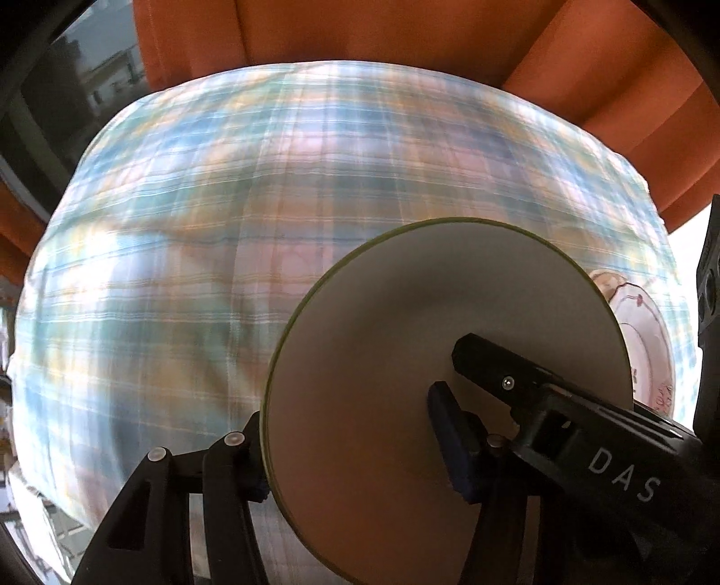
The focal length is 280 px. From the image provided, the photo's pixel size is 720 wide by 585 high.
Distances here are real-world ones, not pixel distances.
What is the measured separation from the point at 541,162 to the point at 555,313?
31.0cm

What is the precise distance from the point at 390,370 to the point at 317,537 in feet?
0.226

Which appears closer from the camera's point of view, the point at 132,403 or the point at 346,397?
the point at 346,397

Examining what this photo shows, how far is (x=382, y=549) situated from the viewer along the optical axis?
7.2cm

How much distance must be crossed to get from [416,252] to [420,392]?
0.057 m

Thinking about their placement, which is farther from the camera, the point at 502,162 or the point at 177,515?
the point at 502,162

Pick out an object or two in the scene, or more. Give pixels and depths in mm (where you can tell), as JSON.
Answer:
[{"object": "soft checked cloth", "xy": [224, 224], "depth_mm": 180}, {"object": "pink plate", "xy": [648, 346]}, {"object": "stacked bowls", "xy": [375, 375], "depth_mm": 105}]

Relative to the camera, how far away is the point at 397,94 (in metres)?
0.268

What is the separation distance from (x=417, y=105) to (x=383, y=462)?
0.362 m

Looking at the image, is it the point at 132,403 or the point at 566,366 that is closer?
the point at 566,366

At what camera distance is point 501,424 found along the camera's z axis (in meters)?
0.110

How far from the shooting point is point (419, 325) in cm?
10.9

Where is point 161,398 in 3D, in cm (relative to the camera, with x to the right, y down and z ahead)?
(-13.0, 5.5, 13.8)

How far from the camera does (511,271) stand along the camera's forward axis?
94mm

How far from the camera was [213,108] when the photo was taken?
22.7 centimetres

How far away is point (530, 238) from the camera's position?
85mm

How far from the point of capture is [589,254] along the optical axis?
0.228 metres

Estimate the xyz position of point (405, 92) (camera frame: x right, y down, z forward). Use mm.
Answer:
(56, -290, 274)
